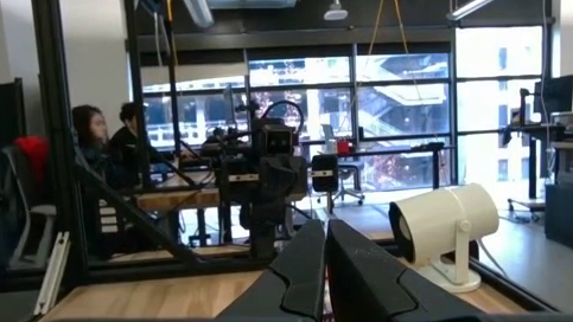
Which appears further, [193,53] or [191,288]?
[193,53]

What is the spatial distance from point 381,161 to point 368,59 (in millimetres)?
1183

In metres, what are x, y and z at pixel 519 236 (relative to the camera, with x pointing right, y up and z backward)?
(1.975, -0.640, -3.205)

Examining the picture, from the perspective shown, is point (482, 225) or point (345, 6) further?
point (345, 6)

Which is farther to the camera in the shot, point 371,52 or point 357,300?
point 371,52

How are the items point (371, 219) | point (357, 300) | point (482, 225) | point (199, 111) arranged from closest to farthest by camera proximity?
point (357, 300)
point (482, 225)
point (371, 219)
point (199, 111)

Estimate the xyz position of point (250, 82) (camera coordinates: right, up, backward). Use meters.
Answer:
(-0.403, 0.894, -4.448)

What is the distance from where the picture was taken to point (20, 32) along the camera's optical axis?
11.085ft

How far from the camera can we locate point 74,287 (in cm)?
71.9

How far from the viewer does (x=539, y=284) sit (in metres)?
2.304

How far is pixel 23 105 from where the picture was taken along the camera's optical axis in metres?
3.291

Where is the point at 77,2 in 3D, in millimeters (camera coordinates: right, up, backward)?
(-1902, 1441, -3590)

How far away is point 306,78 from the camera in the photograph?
446.2 centimetres

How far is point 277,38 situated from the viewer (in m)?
4.399

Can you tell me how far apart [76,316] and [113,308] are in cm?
5.3

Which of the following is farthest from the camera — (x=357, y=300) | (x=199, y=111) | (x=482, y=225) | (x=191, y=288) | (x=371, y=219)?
(x=199, y=111)

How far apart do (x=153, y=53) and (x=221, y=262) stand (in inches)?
144.58

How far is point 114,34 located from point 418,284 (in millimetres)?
4033

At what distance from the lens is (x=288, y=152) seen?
641mm

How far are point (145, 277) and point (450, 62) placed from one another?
14.984 ft

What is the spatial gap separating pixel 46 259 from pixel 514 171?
4.794m

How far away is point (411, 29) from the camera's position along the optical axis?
447.5cm

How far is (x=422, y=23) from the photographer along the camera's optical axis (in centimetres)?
448.2
